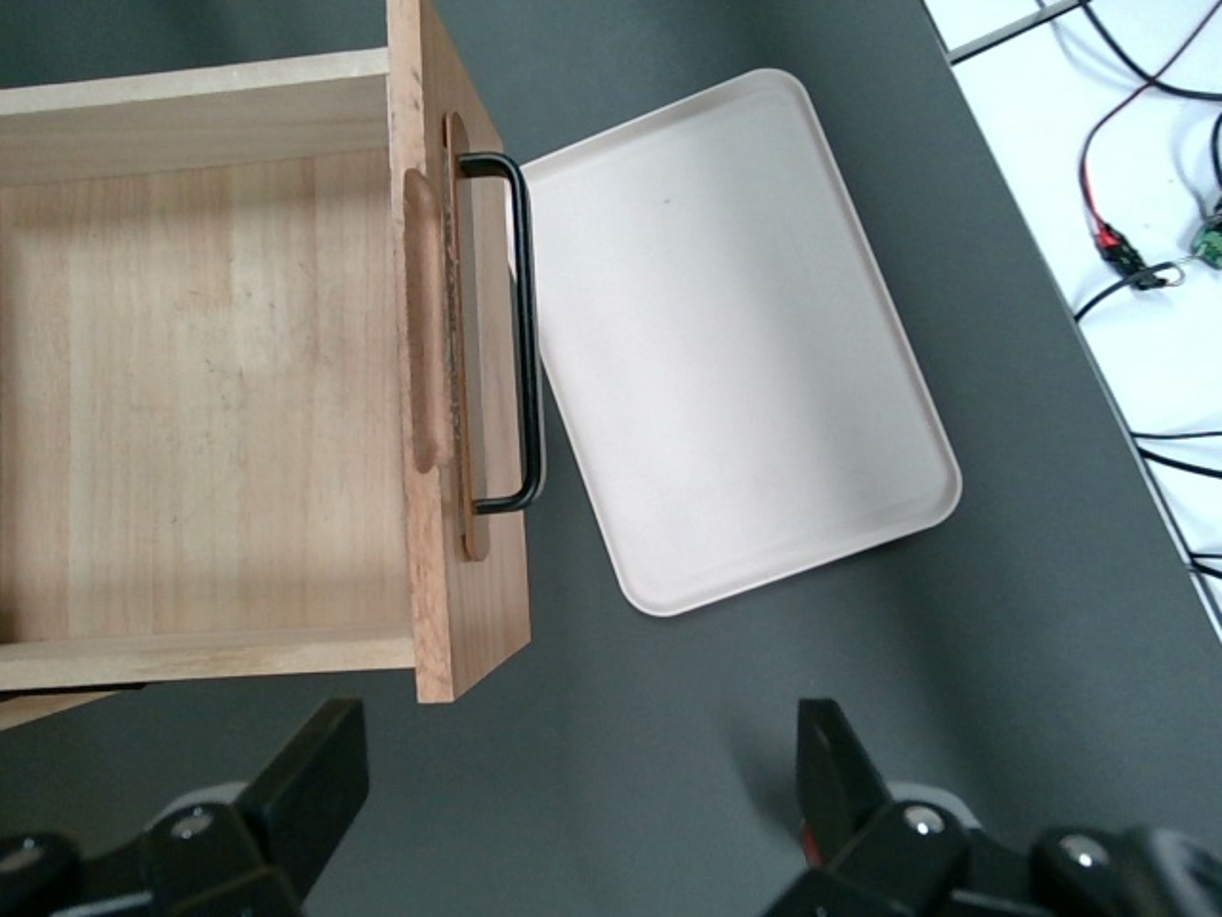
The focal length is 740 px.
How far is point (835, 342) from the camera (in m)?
0.570
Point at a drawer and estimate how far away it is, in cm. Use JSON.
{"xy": [210, 383], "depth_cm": 40.9}
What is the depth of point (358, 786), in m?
0.137
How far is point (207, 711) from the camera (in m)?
0.613
